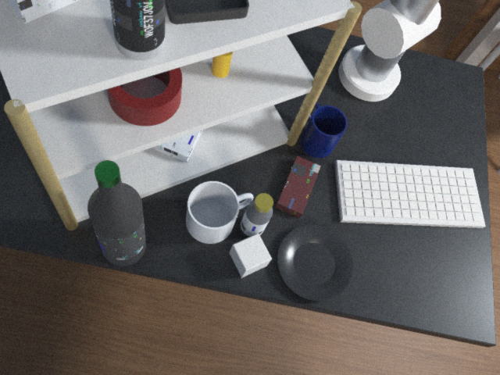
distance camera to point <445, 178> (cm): 102.3
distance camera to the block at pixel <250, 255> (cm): 85.3
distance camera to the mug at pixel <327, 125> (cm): 101.5
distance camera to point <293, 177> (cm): 96.1
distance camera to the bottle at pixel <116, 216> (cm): 67.6
